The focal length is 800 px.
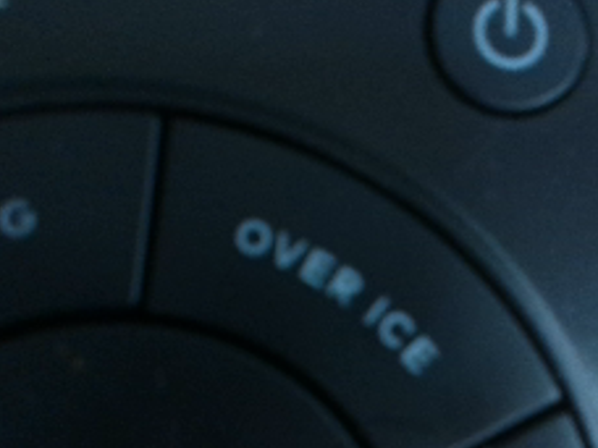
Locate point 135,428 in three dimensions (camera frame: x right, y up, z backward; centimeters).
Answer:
(-1.0, -1.3, -5.0)

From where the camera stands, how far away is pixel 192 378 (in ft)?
0.168

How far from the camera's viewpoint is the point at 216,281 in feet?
0.172

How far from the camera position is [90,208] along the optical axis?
5.2 centimetres

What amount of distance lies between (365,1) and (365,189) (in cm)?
1.4

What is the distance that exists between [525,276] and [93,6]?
3.5 centimetres

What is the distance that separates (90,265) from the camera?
0.052 metres

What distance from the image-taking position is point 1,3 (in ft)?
0.179

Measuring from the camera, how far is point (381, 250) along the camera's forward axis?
0.054m

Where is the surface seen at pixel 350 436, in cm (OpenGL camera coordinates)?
(0.3, -1.4, -5.2)

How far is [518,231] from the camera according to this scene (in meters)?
0.056

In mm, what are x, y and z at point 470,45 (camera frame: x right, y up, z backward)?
(12, 13, -57)

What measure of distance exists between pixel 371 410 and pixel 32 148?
0.027m

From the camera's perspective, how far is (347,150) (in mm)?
55

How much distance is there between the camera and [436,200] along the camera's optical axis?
0.181 feet
